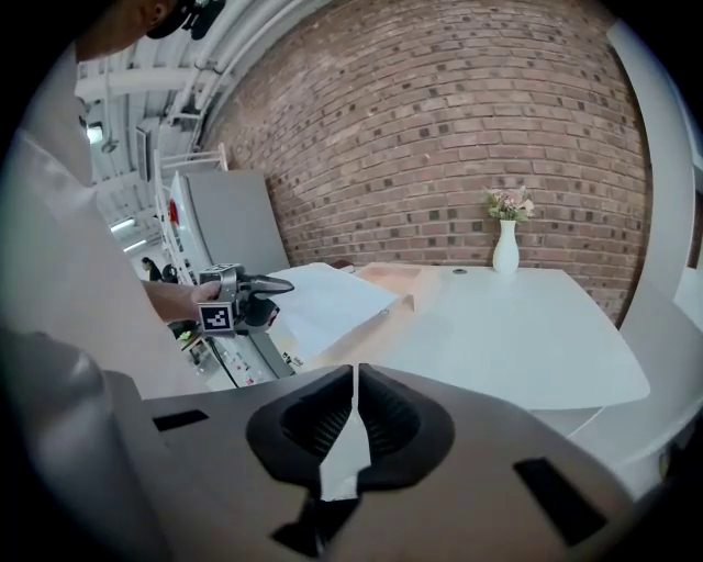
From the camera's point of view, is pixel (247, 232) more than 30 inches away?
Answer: yes
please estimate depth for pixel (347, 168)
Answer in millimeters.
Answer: 794
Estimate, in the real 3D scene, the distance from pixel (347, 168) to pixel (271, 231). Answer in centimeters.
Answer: 69.8
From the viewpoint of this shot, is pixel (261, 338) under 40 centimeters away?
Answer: no
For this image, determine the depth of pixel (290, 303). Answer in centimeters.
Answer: 31.9
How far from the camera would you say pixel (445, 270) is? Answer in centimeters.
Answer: 70.0
